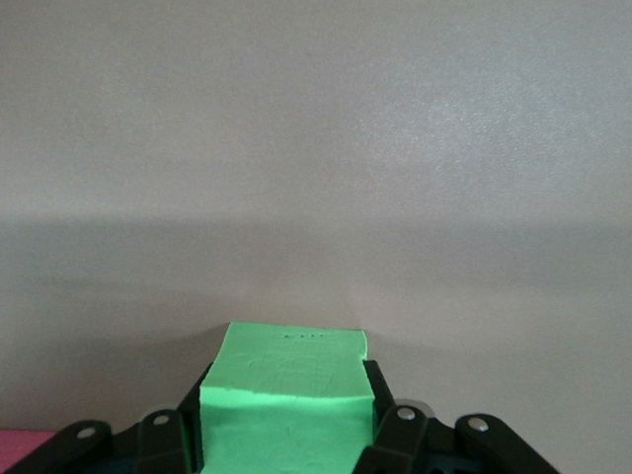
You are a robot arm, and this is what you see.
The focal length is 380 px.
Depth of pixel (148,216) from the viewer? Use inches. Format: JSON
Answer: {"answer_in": 6.6}
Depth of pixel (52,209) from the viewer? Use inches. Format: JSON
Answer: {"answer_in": 6.5}
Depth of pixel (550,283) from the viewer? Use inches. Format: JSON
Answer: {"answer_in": 7.1}
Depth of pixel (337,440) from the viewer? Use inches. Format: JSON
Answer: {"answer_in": 4.8}
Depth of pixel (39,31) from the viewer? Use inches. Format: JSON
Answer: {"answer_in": 6.1}
